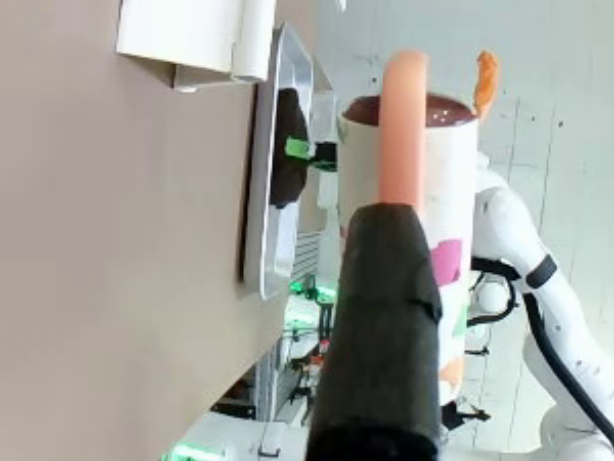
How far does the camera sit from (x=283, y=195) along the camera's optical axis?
39.89 inches

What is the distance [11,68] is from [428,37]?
12.840ft

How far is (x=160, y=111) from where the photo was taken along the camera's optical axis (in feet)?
1.894

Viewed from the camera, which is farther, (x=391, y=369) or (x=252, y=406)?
(x=252, y=406)

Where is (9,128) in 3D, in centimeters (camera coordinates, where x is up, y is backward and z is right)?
(5.4, -35.1, -14.8)

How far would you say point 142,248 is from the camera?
1.856 ft

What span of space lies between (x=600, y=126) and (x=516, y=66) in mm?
558

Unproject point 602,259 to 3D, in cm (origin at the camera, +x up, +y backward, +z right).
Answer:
(-12.4, -380.7, 159.6)

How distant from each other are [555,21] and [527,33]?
17.8 centimetres

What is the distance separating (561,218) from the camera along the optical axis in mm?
3867

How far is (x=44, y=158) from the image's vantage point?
39.1cm

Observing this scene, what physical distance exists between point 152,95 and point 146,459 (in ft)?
1.002

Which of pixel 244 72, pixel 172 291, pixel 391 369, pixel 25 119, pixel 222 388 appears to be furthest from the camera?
pixel 222 388

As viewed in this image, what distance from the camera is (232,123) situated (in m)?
0.808

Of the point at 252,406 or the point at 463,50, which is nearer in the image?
the point at 252,406

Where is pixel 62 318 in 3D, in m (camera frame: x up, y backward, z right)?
(-0.051, -0.433, -0.149)

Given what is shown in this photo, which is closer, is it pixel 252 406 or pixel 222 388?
pixel 222 388

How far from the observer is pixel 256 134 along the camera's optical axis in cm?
90.2

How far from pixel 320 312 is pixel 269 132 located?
1.663 metres

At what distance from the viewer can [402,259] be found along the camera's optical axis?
0.126 metres

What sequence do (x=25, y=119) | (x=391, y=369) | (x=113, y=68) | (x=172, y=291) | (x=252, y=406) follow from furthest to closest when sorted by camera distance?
(x=252, y=406) → (x=172, y=291) → (x=113, y=68) → (x=25, y=119) → (x=391, y=369)

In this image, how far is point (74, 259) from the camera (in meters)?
0.445

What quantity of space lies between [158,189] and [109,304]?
4.72 inches
